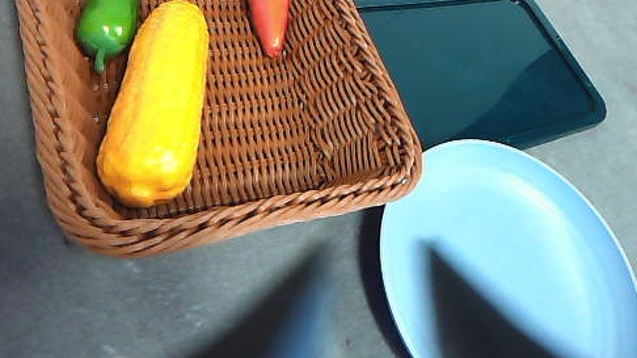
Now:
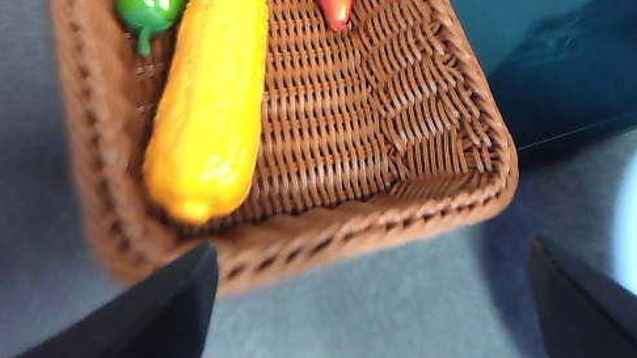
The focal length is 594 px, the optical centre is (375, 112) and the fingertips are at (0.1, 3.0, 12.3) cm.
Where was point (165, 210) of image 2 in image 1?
[116, 194]
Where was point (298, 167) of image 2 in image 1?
[235, 168]
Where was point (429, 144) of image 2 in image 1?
[350, 148]
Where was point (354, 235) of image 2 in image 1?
[276, 209]
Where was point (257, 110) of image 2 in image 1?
[198, 115]
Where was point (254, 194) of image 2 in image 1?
[196, 189]
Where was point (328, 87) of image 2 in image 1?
[264, 103]
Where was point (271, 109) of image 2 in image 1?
[213, 120]
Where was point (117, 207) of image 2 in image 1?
[73, 184]
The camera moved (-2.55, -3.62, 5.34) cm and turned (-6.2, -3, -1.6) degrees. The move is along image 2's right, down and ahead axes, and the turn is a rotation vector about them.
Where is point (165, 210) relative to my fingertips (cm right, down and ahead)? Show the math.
Same point in image 1: (116, 194)
Lens distortion: small
Without the rotation = (116, 194) rotated by (6.2, 3, 1.6) degrees = (153, 122)
Parallax in y = 122 - 210 = -88 px
Pixels from centre = 122 - 112 = 10 px
Depth = (focal length × move down - pixels from centre × move ahead) / parallax = (594 × (-3.62) - 10 × 5.34) / (-88) = (-2150.28 - 53.4) / (-88) = -2203.68 / (-88) = 25.0 cm
Right of the camera = (x - centre x) × depth / focal length = (165 - 375) × 25.0 / 594 = -8.8 cm
Down from the camera = (y - centre y) × depth / focal length = (210 - 112) × 25.0 / 594 = 4.1 cm
Offset = (right, down, depth) - fingertips = (-8.8, 4.1, 25.0) - (0.1, 3.0, 12.3) = (-8.9, 1.1, 12.7) cm
Would closing now pinch that exact spot? no
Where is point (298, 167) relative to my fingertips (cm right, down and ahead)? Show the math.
Same point in image 1: (235, 168)
Lens distortion: small
Without the rotation = (235, 168) rotated by (6.2, 3, 1.6) degrees = (267, 100)
Parallax in y = 100 - 167 = -67 px
Pixels from centre = 100 - 112 = -12 px
Depth = (focal length × move down - pixels from centre × move ahead) / parallax = (594 × (-3.62) - (-12) × 5.34) / (-67) = (-2150.28 - (-64.08)) / (-67) = -2086.2 / (-67) = 31.1 cm
Right of the camera = (x - centre x) × depth / focal length = (298 - 375) × 31.1 / 594 = -4.0 cm
Down from the camera = (y - centre y) × depth / focal length = (167 - 112) × 31.1 / 594 = 2.9 cm
Offset = (right, down, depth) - fingertips = (-4.0, 2.9, 31.1) - (0.1, 3.0, 12.3) = (-4.1, -0.1, 18.8) cm
Would closing now pinch that exact spot? no
